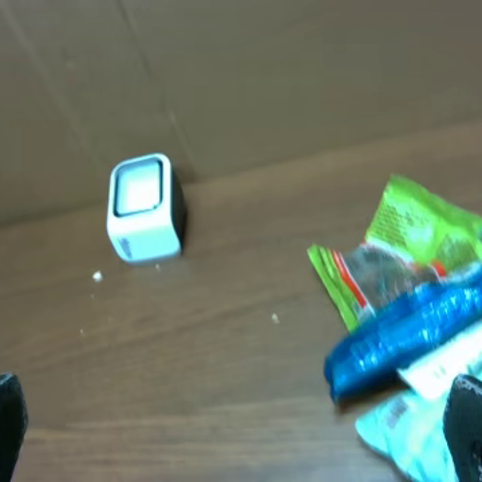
Q: Quick one: lateral offset from the jaws to the bright green snack packet at pixel (429, 236)? Reply in plain English.
A: For the bright green snack packet at pixel (429, 236): 19.1cm right.
Q: Are my fingertips within 20cm of the shiny blue packet at pixel (429, 313)?
A: no
Q: how far till the fingertips are even with the bright green snack packet at pixel (429, 236)
Reply in plain English.
A: That'd be 32.0cm.
